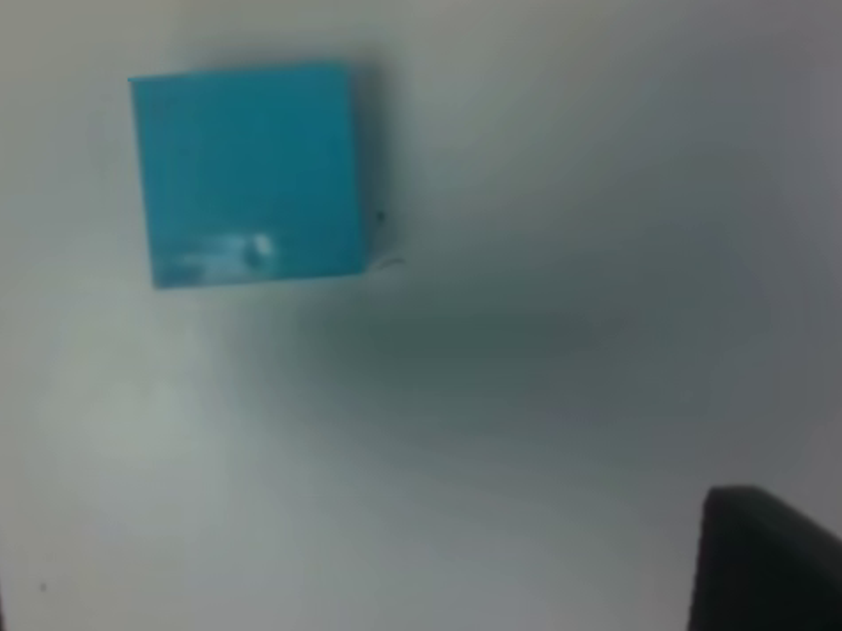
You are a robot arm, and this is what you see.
### If the end effector wanted to touch the blue block at pixel (249, 155), how should it shift along each of its own axes?
1.2 cm left, 2.3 cm up and 8.7 cm forward

